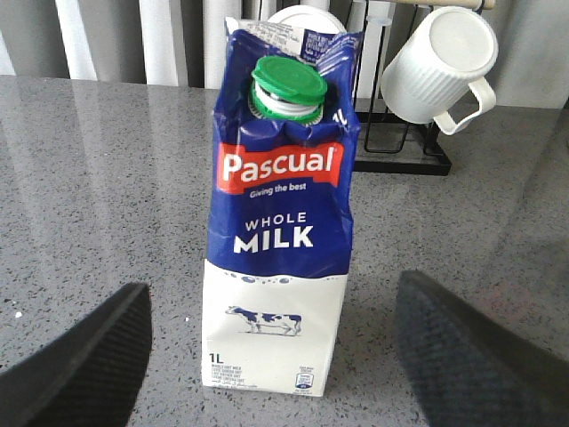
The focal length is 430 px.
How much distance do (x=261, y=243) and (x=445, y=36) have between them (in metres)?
0.308

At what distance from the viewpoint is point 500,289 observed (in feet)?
1.162

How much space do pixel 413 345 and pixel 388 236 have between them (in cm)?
30.7

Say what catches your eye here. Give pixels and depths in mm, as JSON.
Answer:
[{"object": "milk", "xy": [280, 214], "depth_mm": 187}]

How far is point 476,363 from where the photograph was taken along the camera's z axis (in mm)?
75

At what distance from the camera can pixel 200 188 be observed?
1.427ft

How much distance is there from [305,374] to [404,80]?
0.303 meters

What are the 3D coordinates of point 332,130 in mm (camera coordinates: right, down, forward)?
(18, -25, 169)

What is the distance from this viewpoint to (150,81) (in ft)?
2.084

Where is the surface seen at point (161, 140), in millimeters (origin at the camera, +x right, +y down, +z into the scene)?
(-143, -61, 506)

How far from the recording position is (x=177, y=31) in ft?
1.947

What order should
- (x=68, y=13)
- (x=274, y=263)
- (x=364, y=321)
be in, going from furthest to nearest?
(x=68, y=13) → (x=364, y=321) → (x=274, y=263)

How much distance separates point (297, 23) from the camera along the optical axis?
14.79 inches

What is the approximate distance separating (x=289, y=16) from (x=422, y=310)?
0.335 metres

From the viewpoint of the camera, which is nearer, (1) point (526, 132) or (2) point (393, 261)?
(2) point (393, 261)

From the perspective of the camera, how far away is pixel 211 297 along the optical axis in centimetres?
21.3

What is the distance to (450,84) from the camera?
15.88 inches

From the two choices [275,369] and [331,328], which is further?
[275,369]
